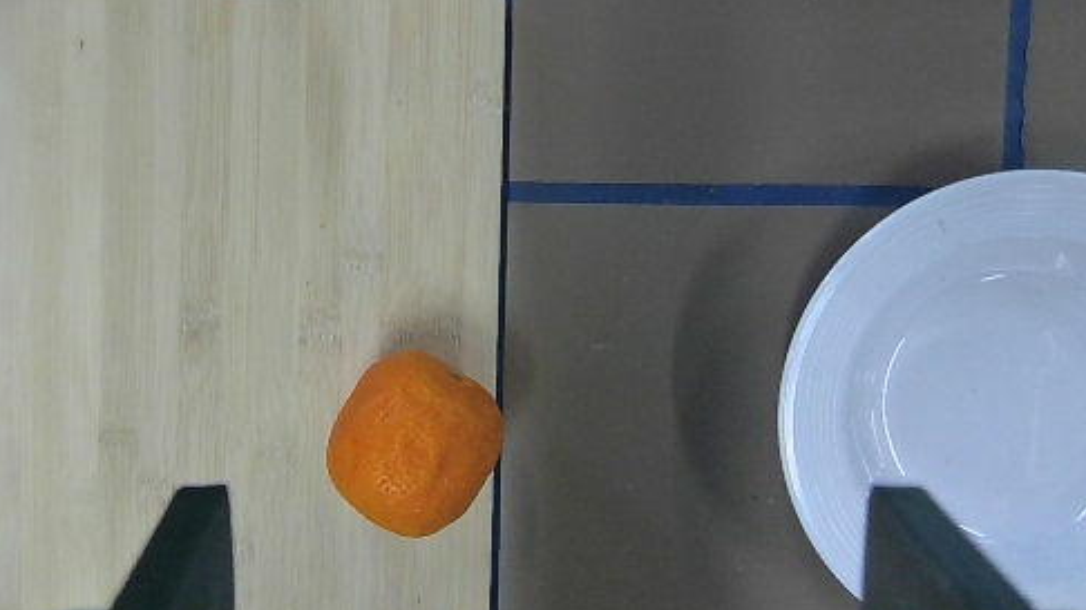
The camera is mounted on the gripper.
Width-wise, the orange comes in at 6.8 cm.
